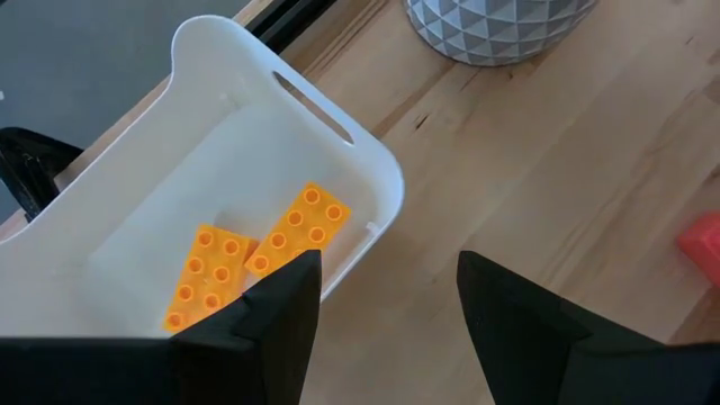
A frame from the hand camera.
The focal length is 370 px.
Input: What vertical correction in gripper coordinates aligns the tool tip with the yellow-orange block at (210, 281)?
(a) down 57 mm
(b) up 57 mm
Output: a
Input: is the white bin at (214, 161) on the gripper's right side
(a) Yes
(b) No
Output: b
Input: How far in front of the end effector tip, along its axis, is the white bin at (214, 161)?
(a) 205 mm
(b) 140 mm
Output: b
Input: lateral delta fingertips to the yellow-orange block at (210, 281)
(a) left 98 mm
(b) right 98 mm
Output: a
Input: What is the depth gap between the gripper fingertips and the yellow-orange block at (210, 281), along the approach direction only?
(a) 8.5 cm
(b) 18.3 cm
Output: a
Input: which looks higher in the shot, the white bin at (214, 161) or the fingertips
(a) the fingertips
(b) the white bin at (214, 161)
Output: b
